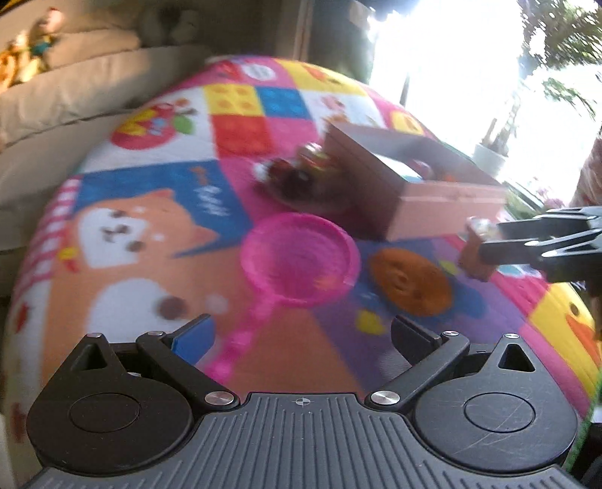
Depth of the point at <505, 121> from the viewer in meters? 1.36 m
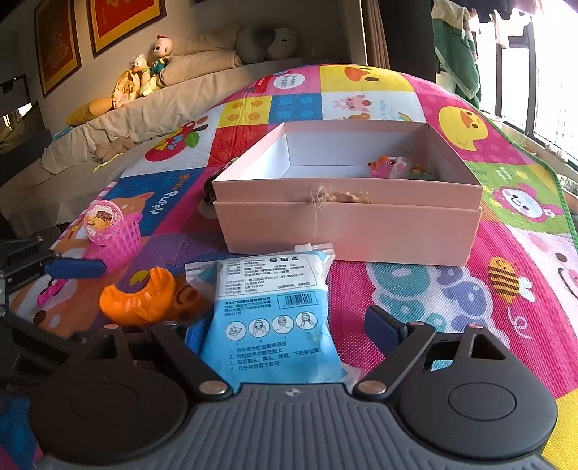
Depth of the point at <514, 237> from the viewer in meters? 0.21 m
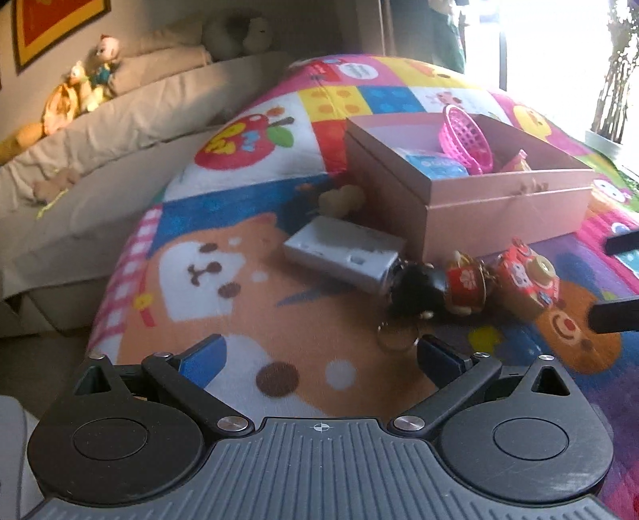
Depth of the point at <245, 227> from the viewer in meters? 0.27 m
